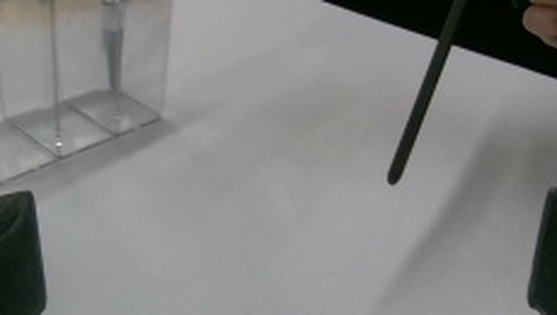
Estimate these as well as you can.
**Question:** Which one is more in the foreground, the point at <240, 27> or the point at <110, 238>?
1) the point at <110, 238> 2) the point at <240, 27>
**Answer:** 1)

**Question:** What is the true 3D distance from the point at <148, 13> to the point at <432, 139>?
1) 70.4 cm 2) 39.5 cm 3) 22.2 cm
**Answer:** 3)

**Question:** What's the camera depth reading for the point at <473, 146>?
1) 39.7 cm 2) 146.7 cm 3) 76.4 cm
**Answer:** 1)

